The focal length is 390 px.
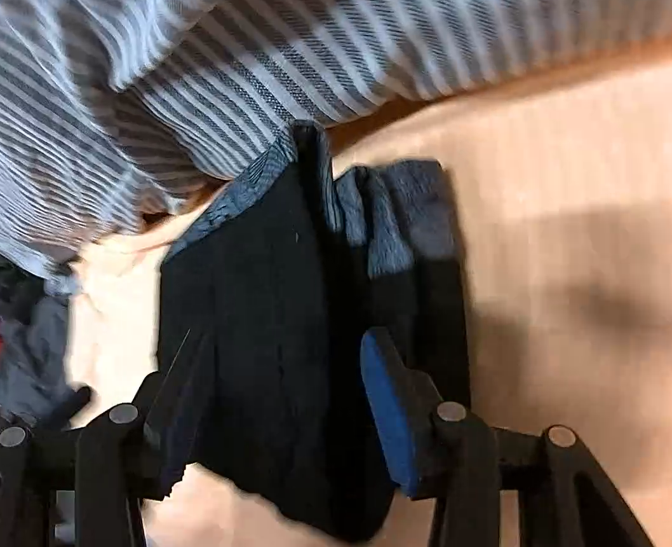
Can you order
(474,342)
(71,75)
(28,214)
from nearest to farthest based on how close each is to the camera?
(71,75)
(474,342)
(28,214)

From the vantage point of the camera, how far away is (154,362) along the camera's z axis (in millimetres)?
377

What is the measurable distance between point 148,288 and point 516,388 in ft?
1.185

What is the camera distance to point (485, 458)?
0.066m

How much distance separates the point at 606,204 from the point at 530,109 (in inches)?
2.77

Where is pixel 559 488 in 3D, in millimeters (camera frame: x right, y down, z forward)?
(45, 43, 59)

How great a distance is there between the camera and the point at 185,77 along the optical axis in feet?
0.573

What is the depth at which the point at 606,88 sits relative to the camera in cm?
16.5

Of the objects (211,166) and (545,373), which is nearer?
(545,373)

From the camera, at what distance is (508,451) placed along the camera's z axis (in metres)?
0.073

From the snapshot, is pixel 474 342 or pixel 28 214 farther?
pixel 28 214

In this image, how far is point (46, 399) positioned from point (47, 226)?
51.5 centimetres

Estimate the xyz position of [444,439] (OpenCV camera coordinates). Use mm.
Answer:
(23, 34, 73)

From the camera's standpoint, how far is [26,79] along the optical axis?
184mm

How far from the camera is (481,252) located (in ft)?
0.700

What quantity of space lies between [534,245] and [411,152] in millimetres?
100

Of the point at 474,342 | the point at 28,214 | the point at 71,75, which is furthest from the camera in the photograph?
the point at 28,214

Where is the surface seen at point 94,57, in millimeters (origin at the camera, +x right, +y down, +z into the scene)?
(-119, -107, 146)

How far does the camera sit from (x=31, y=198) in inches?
11.29

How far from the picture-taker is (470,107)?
21.6 cm

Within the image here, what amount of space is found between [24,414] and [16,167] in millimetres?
781

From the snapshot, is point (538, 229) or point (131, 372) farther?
point (131, 372)

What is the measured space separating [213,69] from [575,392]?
250mm
